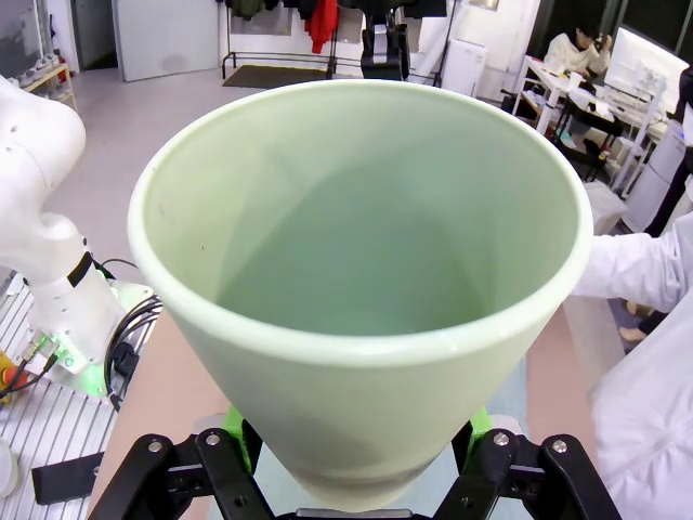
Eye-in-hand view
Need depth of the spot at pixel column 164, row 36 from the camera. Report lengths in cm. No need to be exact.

Roughly 308 centimetres from the viewpoint.

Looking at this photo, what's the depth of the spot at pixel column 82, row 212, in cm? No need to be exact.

187 centimetres, roughly.

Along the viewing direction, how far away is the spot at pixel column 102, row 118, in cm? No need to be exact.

About 269 centimetres.

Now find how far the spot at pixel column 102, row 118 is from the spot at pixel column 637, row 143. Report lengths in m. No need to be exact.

Best guess: 4.16 metres.

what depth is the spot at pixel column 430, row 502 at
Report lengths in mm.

The camera is 351 millimetres from the spot at pixel column 430, row 502.

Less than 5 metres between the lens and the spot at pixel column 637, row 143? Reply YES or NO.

YES.

